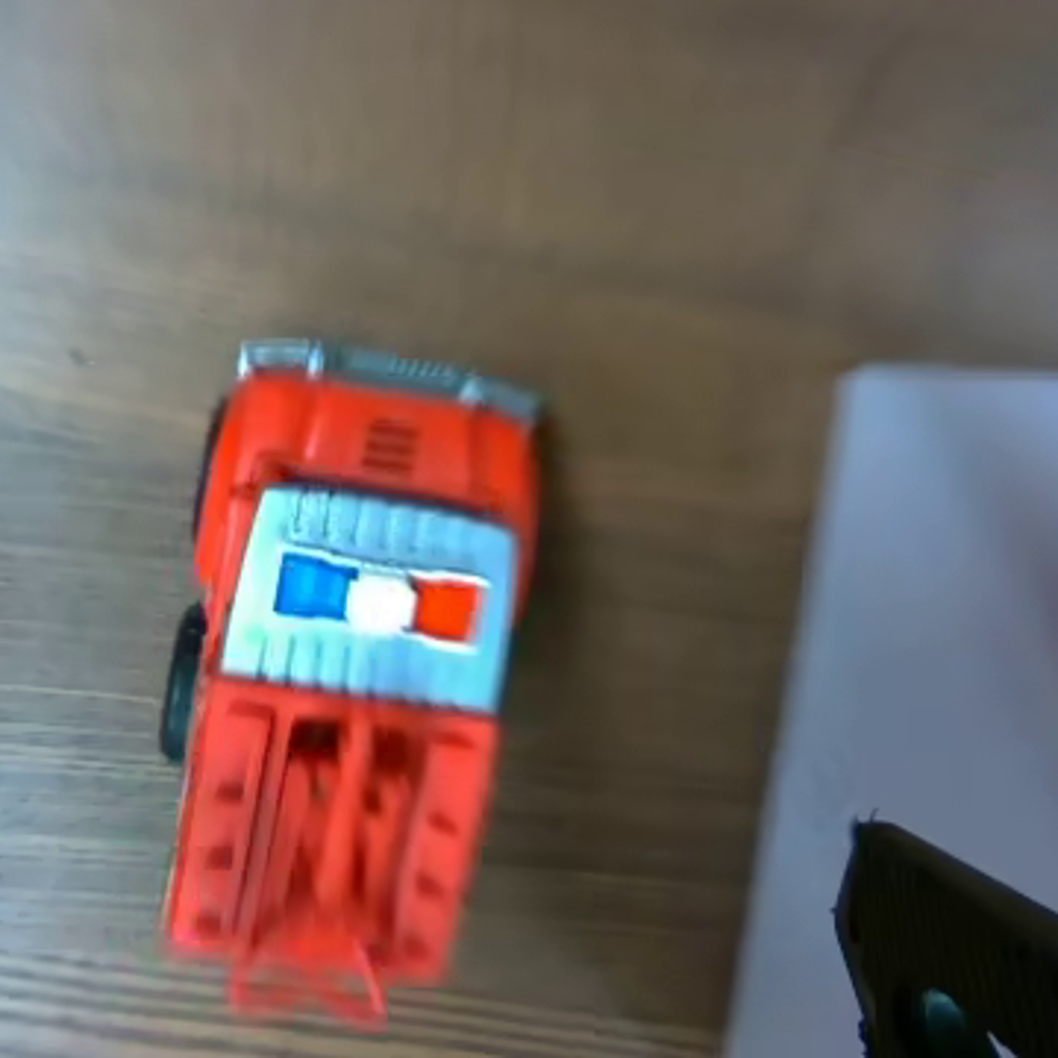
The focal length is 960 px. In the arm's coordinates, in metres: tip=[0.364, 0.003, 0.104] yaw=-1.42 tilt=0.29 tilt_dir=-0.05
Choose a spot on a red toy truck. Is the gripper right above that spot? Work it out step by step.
Red toy truck: pixel (365, 515)
Where the gripper would land: (362, 704)
Offset right in the picture: about 0.000 m
Offset up in the picture: about 0.028 m
Picture right, in the arm's axes = (cos(yaw), sin(yaw)) = (cos(-1.42), sin(-1.42)) = (0.150, -0.989)
Picture up, in the arm's axes = (-sin(yaw), cos(yaw)) = (0.989, 0.150)
Move = offset right * picture right + offset up * picture up = 0.000 * (0.150, -0.989) + 0.028 * (0.989, 0.150) = (0.028, 0.004) m
Goal = tip + move = (0.364, 0.003) + (0.028, 0.004) = (0.392, 0.007) m
Length of the move = sqrt(0.028^2 + 0.004^2) = 0.028 m
Lined up (within 0.02 m)? 0.028 >= 0.02, so no
